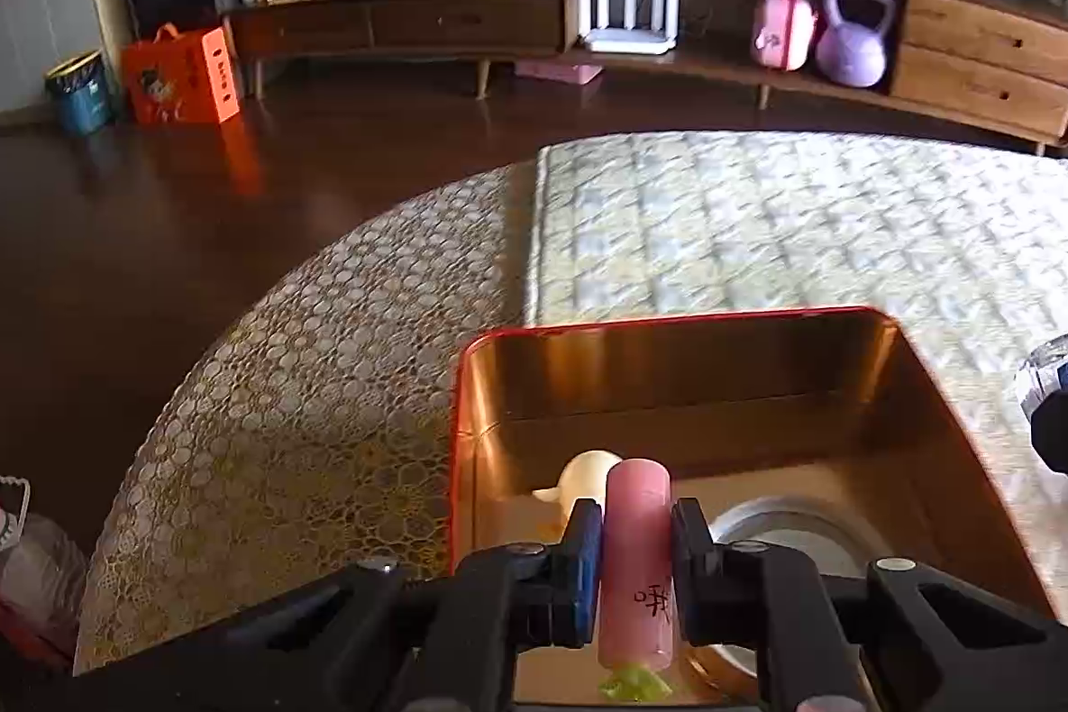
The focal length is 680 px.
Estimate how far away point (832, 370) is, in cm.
29.7
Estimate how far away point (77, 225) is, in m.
1.391
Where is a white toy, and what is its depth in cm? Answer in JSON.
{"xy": [588, 475], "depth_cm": 24.8}
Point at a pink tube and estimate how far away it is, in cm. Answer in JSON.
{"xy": [636, 565], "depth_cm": 13.6}
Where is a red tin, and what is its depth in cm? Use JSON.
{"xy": [905, 415], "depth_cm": 26.9}
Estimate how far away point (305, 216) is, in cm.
137.0
